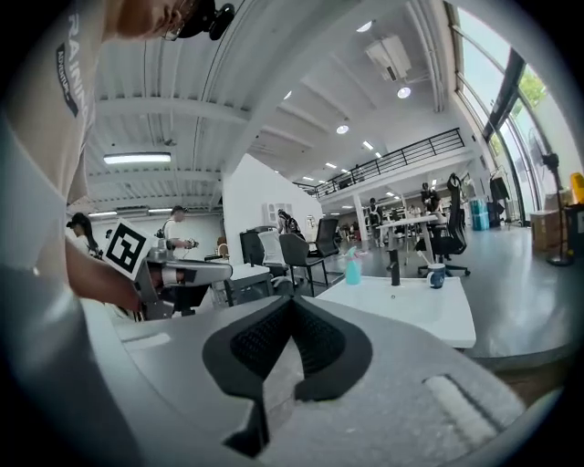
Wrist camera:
Q: Does the camera see the spot at (x=358, y=279) from a shorter distance than the spot at (x=370, y=171)?
A: Yes.
Q: Say which is nearer to the lens: the spot at (x=243, y=167) or the spot at (x=384, y=172). Use a full sentence.
A: For the spot at (x=243, y=167) versus the spot at (x=384, y=172), closer to the camera is the spot at (x=243, y=167).
Q: Give the depth of the spot at (x=179, y=165) relative to the camera. Give it in meters. Use a full sentence.
A: In this image, the depth of the spot at (x=179, y=165) is roughly 2.17 meters.
